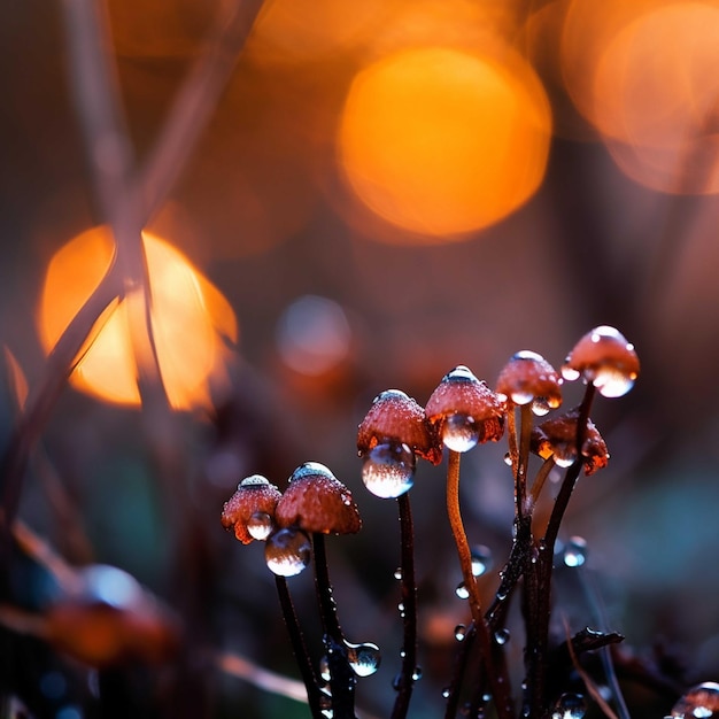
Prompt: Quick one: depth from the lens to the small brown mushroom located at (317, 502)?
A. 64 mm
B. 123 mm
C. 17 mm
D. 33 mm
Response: A. 64 mm

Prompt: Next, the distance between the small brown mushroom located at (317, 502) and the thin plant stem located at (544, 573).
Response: 14 mm

